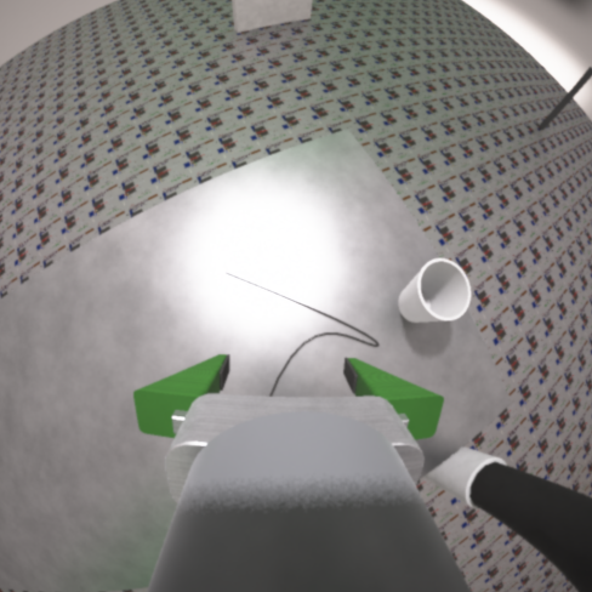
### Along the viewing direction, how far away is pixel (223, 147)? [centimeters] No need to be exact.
151 cm.

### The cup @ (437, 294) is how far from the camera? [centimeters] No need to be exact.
42 cm.

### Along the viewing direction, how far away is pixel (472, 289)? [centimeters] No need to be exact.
143 cm.

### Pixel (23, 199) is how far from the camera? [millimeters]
1366 mm.

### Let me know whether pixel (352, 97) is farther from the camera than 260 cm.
No.

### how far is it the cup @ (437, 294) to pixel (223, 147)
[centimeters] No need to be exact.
149 cm.

